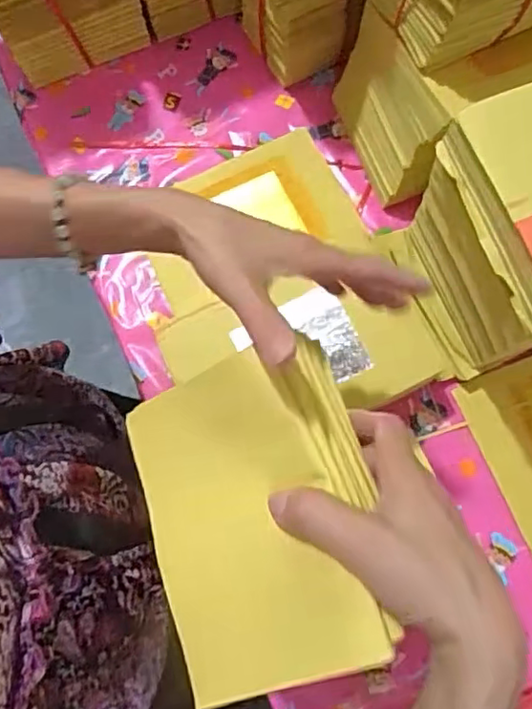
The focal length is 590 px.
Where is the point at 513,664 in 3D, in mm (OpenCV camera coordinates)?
(103, 126, 267)

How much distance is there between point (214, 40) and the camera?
2.313 feet

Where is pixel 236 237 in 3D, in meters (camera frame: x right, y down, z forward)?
(-0.017, -0.067, 0.323)

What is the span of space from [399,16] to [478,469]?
0.44 metres

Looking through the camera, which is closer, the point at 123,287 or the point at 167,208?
the point at 167,208

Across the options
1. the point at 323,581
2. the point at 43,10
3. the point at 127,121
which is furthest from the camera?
the point at 127,121

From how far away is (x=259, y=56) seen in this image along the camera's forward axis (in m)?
0.71

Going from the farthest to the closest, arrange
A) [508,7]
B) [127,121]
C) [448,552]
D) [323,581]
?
[127,121], [508,7], [323,581], [448,552]

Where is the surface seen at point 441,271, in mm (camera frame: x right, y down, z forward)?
(169, -83, 564)

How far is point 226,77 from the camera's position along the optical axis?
70.6 cm

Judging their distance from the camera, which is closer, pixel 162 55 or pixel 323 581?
pixel 323 581

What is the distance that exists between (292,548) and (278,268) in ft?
0.49

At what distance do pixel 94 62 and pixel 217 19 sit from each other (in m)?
0.17

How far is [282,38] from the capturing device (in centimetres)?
61.9

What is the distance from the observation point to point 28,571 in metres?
0.33

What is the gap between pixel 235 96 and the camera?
27.60 inches

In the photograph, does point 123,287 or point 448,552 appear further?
point 123,287

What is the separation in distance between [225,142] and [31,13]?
0.25 metres

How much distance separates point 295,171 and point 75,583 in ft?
1.53

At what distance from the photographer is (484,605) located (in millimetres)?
274

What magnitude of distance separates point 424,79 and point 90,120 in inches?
16.20

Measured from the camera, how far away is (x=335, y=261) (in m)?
0.34

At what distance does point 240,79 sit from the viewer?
70.8 cm
